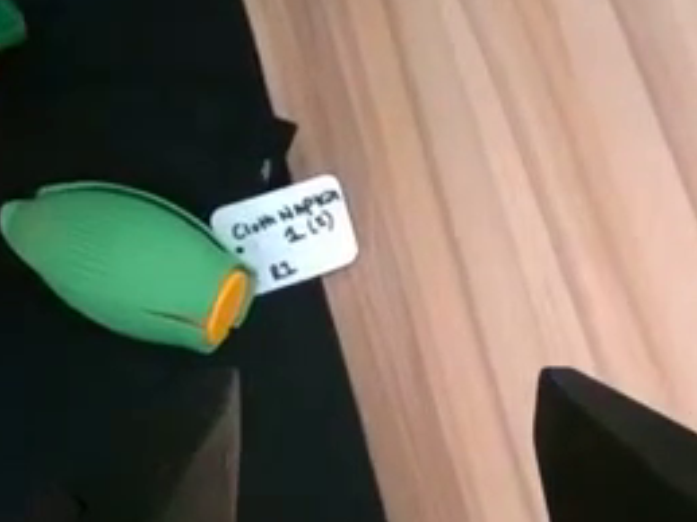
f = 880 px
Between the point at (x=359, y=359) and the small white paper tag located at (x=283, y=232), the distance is 5.5cm.
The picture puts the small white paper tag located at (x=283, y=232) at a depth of 32.8cm.
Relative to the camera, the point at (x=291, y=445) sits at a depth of 31.9cm.
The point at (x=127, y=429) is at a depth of 31.8cm.
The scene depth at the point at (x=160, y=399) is 32.1cm.
